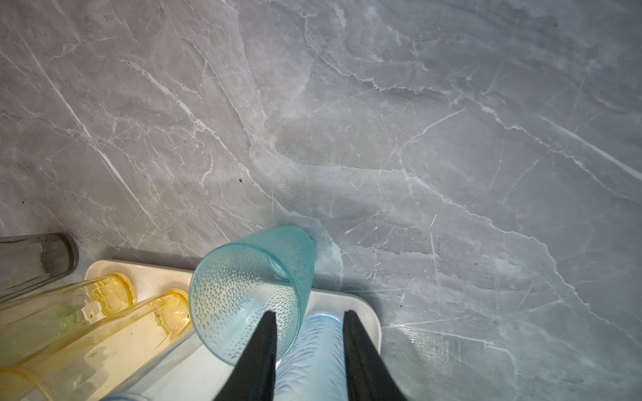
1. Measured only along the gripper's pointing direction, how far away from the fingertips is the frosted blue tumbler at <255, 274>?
Approximately 4.6 centimeters.
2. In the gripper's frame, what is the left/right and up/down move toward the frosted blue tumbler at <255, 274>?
3.6 centimeters left, then 2.1 centimeters down.
